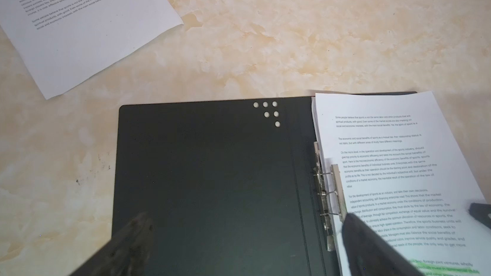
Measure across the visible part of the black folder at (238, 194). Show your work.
Real size ≈ 26.5 cm
Edge pixels: (113, 199), (320, 192)
Size in pixels = √((320 − 113)² + (199 − 192)²) = 207 px
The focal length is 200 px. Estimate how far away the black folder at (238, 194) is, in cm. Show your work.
Depth = focal length × real size ÷ size in pixels = 200 × 26.5 ÷ 207 = 25.6 cm
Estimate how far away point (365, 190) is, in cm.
28.6
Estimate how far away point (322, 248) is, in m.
0.259
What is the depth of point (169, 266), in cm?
22.9
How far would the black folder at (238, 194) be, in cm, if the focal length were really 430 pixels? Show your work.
Depth = focal length × real size ÷ size in pixels = 430 × 26.5 ÷ 207 = 55.0 cm
